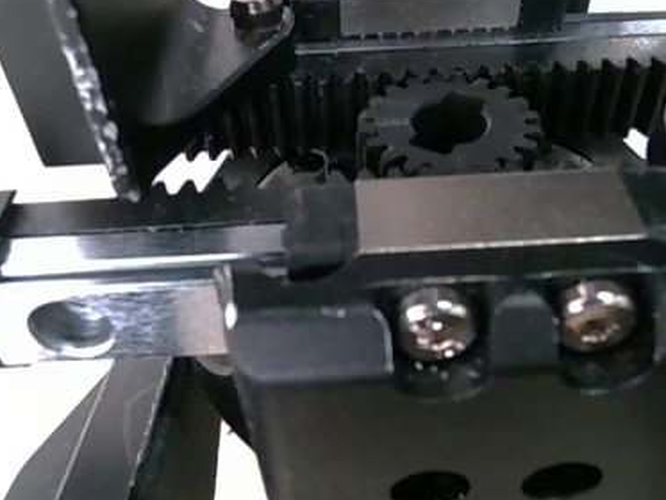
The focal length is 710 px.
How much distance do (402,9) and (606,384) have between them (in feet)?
0.133

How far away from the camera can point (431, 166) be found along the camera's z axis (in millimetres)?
61

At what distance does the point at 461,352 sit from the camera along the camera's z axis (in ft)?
0.171

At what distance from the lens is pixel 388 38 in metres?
0.071

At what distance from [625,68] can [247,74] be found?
0.036 metres

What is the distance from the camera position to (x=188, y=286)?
0.056 meters

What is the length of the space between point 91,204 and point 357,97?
0.027 m

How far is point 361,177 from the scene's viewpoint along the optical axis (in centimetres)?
6.3

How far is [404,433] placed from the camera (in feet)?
0.174

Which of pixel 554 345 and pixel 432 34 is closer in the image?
pixel 554 345

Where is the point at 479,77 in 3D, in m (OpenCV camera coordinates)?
(0.014, -0.017, 0.068)

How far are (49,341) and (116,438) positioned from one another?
0.012 meters

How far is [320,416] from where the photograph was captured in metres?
0.052

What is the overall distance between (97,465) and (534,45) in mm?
58

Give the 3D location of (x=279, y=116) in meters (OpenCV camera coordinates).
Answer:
(-0.005, -0.013, 0.070)

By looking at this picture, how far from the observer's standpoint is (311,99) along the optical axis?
6.9 cm

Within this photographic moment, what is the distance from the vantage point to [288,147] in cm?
7.2

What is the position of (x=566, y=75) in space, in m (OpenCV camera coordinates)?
(0.022, -0.017, 0.068)
